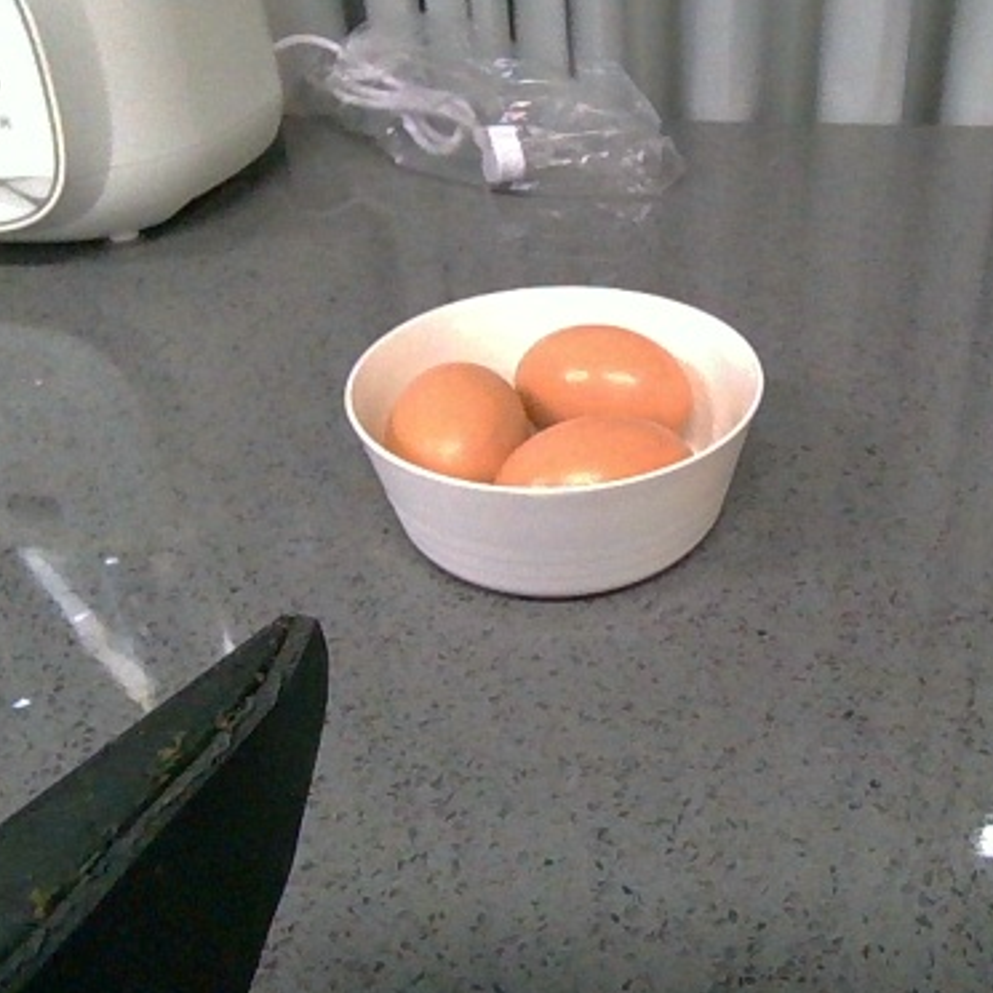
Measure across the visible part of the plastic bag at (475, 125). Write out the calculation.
Actual size ~ 7.4 cm
Edges: (462, 179), (494, 53)
Size in pixels = sqrt((494 - 462)**2 + (179 - 53)**2) = 130 px
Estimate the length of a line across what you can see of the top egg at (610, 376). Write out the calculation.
Actual size ~ 5.3 cm
Edges: (516, 373), (687, 380)
Size in pixels = sqrt((687 - 516)**2 + (380 - 373)**2) = 171 px
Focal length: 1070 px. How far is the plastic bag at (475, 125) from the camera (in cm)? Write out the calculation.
Depth = focal length * actual size / size in pixels = 1070 * 7.4 / 130 = 60.9 cm
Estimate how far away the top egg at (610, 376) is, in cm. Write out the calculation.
Depth = focal length * actual size / size in pixels = 1070 * 5.3 / 171 = 33.2 cm
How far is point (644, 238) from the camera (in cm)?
52.5
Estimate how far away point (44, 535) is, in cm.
31.6
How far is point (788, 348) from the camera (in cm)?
42.4
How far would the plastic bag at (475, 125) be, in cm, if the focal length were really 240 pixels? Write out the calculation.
Depth = focal length * actual size / size in pixels = 240 * 7.4 / 130 = 13.7 cm
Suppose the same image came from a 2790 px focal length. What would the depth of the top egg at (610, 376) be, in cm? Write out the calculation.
Depth = focal length * actual size / size in pixels = 2790 * 5.3 / 171 = 86.5 cm
